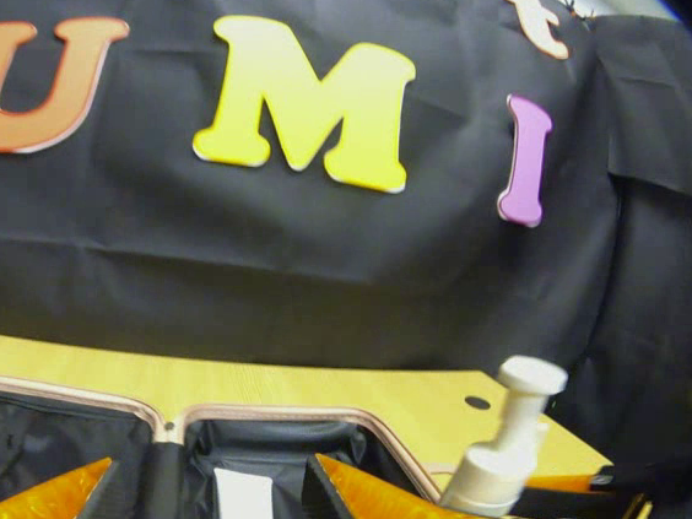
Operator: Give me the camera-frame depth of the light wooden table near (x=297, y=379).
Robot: Roughly 57.0 centimeters.
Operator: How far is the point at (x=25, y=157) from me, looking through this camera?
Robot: Roughly 39.9 centimeters from the viewpoint.
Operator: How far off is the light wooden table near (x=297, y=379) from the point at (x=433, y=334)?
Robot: I get 28.7 centimeters.
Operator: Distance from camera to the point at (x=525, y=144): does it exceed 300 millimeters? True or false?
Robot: true
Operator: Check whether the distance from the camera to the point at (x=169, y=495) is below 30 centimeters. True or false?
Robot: true
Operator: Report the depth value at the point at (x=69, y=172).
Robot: That's 43.3 centimeters.
